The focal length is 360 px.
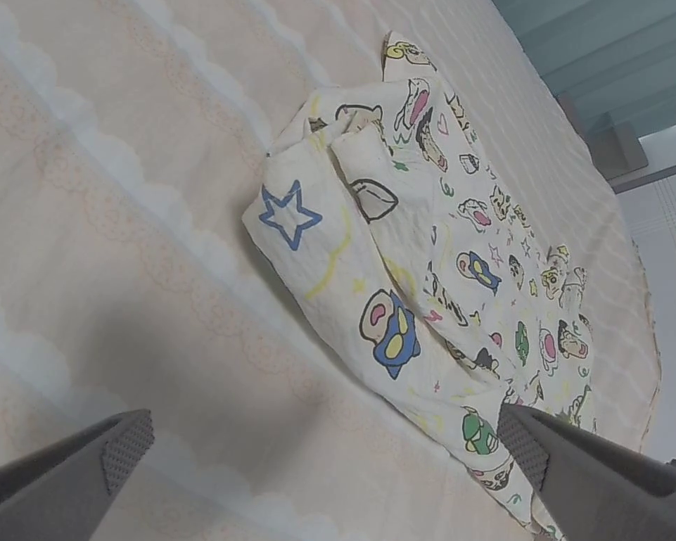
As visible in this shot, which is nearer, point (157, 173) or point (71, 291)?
point (71, 291)

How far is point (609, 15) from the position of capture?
1.006 m

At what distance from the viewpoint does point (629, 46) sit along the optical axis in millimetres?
1077

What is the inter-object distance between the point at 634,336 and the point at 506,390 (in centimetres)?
61.8

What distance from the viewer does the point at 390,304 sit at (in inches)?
6.71

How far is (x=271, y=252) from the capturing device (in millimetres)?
145

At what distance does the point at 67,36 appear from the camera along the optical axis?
117 millimetres

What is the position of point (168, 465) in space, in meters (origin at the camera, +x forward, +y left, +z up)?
(0.121, 0.062, -0.074)

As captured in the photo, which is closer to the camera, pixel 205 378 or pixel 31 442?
pixel 31 442

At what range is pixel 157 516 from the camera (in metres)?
0.113

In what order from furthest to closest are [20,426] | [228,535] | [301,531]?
[301,531]
[228,535]
[20,426]

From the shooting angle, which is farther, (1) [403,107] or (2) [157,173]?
(1) [403,107]

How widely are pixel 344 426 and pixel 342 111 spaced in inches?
6.69

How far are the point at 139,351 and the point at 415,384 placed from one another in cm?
14.3

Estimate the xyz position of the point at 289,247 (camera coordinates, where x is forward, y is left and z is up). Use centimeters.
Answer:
(14.0, 1.9, 0.9)

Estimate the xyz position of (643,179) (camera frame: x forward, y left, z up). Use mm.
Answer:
(1226, -1286, 352)

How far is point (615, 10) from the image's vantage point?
3.220ft

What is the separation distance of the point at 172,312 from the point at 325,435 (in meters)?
0.095

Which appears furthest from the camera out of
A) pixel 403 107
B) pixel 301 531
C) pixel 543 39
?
pixel 543 39

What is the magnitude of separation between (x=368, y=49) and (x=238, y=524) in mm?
335

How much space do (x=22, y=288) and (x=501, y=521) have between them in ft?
1.247

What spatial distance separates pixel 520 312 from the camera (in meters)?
0.371

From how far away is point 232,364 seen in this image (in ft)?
0.485
